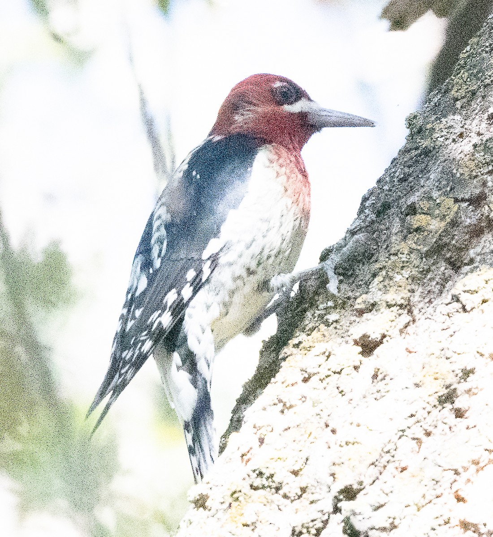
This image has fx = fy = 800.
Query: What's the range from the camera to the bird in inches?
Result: It's 12.9 in away.
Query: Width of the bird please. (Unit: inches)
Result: That'd be about 2.4 in.
